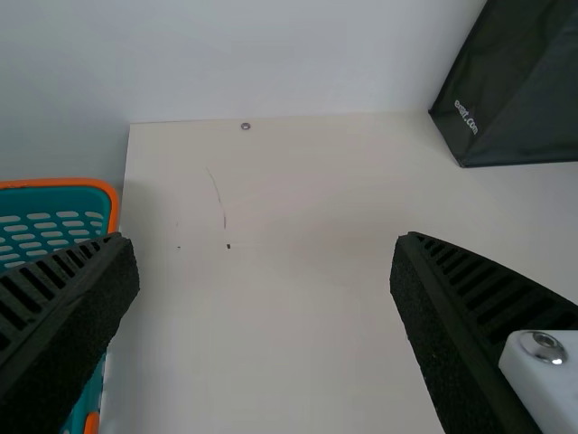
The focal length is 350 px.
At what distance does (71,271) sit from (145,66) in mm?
432

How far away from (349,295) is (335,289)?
1.7 centimetres

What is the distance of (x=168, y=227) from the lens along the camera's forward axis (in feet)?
1.405

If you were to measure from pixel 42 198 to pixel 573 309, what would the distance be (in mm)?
482

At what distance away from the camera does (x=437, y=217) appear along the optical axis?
1.553 feet

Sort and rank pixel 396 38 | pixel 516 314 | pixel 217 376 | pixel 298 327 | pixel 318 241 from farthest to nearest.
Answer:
pixel 396 38, pixel 318 241, pixel 298 327, pixel 217 376, pixel 516 314

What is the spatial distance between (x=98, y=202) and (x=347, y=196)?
0.308m

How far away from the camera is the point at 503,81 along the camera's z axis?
44.6 centimetres

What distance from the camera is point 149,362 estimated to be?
13.48 inches

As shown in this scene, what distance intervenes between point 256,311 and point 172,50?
1.102 feet

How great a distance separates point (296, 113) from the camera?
0.559 m

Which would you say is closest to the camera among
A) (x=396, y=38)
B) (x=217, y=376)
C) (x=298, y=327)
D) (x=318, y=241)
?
(x=217, y=376)

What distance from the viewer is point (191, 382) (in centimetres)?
33.6

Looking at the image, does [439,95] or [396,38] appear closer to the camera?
[396,38]

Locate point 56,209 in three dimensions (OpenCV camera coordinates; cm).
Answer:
(-28.2, -0.2, 42.3)

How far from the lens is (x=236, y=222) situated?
17.35 inches

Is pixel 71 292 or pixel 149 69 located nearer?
pixel 71 292

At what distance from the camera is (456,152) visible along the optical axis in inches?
21.05

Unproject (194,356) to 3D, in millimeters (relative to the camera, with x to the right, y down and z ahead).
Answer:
(-94, 144, 349)

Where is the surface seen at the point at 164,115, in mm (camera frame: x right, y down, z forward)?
(-183, -141, 517)

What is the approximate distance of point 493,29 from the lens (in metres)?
0.448

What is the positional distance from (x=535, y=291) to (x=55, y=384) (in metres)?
0.108
